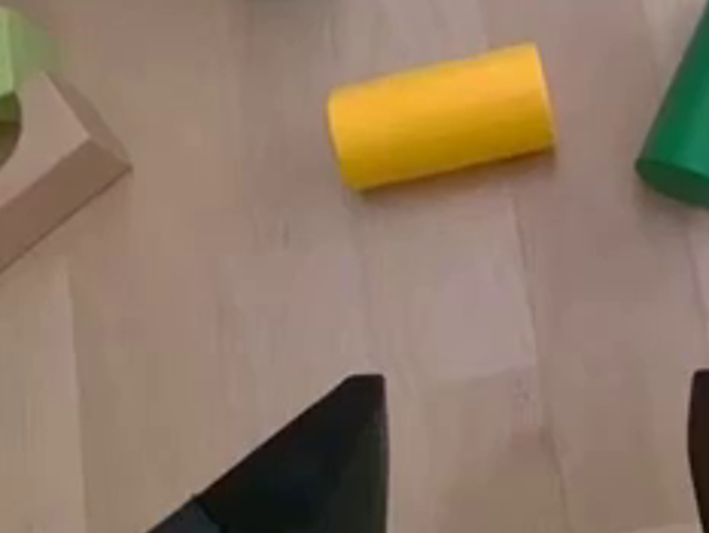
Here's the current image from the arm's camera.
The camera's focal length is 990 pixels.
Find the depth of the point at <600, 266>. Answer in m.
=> About 0.280 m.
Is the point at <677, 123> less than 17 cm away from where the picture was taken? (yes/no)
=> No.
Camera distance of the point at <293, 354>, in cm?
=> About 29.7 cm.
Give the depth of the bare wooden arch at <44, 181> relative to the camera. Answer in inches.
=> About 11.8 in.
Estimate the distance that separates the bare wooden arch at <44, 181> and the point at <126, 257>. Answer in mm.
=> About 34 mm.
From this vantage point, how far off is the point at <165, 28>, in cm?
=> About 32.7 cm.
